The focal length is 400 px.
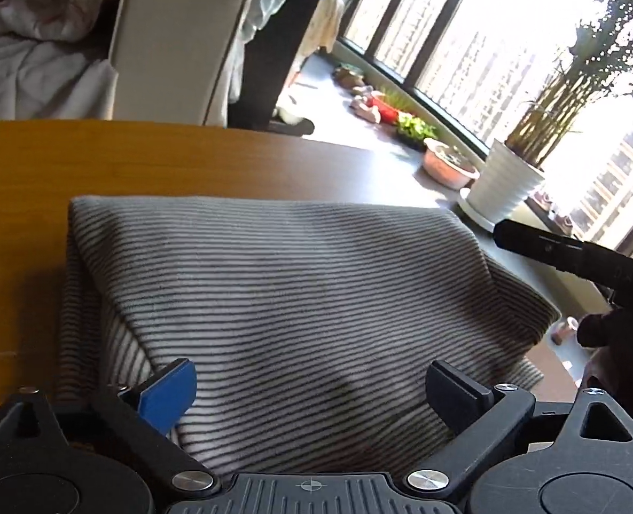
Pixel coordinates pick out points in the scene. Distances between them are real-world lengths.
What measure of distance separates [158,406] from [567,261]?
22.4 centimetres

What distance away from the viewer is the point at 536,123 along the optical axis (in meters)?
1.608

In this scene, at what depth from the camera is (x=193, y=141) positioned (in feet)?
1.211

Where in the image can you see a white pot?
(506,182)

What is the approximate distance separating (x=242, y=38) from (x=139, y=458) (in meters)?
1.164

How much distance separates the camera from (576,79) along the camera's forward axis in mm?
1433

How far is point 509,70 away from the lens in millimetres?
2110

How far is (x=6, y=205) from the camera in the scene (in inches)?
8.60

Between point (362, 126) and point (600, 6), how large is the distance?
1603 mm

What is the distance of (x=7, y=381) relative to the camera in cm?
14.4

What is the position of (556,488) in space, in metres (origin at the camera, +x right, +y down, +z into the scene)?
(0.042, 0.039, 0.051)

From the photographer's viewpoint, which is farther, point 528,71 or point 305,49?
point 528,71

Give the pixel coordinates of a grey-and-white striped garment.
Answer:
[287,300]

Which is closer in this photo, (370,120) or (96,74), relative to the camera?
(96,74)

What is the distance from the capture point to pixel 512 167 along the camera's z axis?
1649mm

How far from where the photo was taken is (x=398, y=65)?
2.998 metres

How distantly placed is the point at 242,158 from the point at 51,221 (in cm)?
19.8

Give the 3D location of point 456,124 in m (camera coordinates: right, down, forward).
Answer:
(0.924, -0.878, 2.437)

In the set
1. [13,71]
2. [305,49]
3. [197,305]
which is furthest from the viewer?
[305,49]
